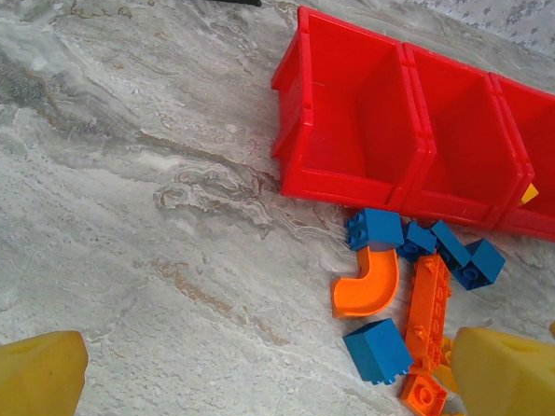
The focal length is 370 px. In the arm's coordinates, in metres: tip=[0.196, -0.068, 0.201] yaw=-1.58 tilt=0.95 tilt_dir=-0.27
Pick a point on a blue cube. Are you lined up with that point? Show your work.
Blue cube: at (379, 351)
Spot straight below the gripper: (172, 377)
Offset right in the image ≈ 0.152 m
Offset up in the image ≈ 0.020 m
Image right, in the arm's axes = (cos(yaw), sin(yaw)) = (cos(-1.58), sin(-1.58)) = (-0.009, -1.000)
Image up, in the arm's axes = (-sin(yaw), cos(yaw)) = (1.000, -0.009)
Move = offset right × image right + offset up × image up = 0.152 × (-0.009, -1.000) + 0.020 × (1.000, -0.009) = (0.019, -0.152) m
Goal = tip + move = (0.196, -0.068) + (0.019, -0.152) = (0.215, -0.220) m
Distance to move = √(0.019² + (-0.152)²) = 0.153 m
Lined up (within 0.02 m)? 0.153 ≥ 0.02, so no
